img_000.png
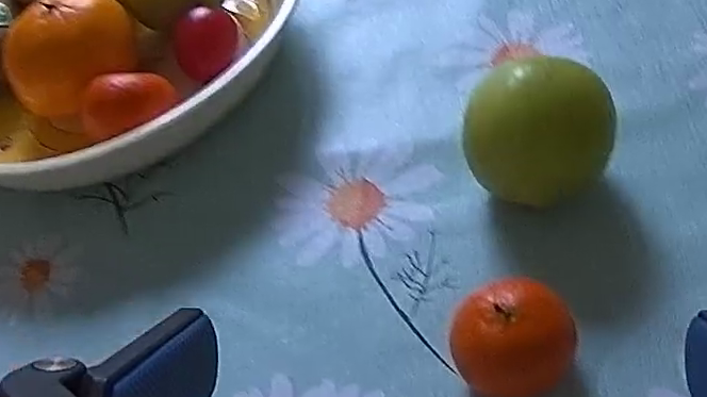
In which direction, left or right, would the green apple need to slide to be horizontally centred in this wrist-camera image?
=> Left
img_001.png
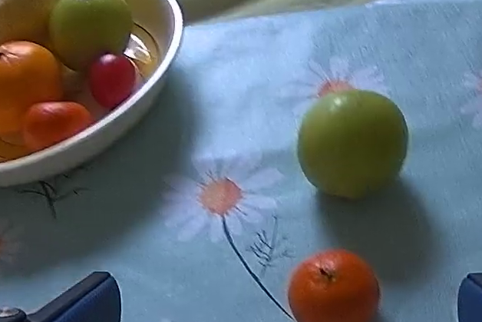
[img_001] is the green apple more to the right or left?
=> Right
